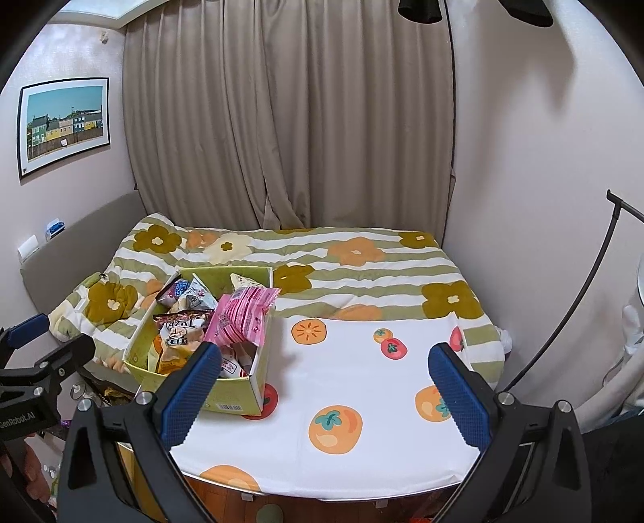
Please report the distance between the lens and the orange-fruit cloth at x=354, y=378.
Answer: The distance from the camera to the orange-fruit cloth at x=354, y=378 is 431 mm.
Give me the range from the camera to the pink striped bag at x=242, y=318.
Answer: The estimated depth of the pink striped bag at x=242, y=318 from the camera is 338 mm.
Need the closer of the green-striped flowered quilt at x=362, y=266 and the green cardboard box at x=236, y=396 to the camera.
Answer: Of the green-striped flowered quilt at x=362, y=266 and the green cardboard box at x=236, y=396, the shallower in depth is the green cardboard box.
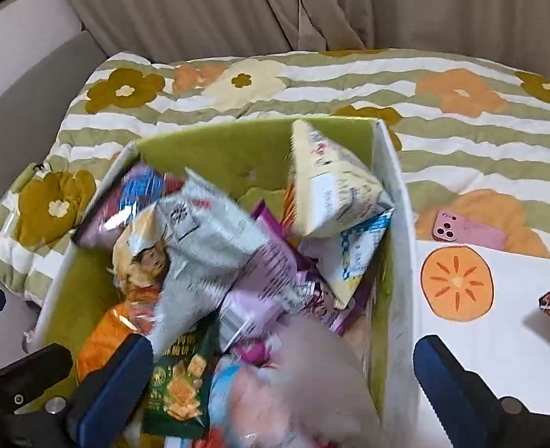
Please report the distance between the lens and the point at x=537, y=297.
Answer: The distance from the camera to the point at x=537, y=297 is 220 mm.
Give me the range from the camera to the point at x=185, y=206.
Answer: The estimated depth of the point at x=185, y=206 from the camera is 175 mm.
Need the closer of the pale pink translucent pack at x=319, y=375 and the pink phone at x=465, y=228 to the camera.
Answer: Of the pale pink translucent pack at x=319, y=375 and the pink phone at x=465, y=228, the shallower in depth is the pale pink translucent pack.
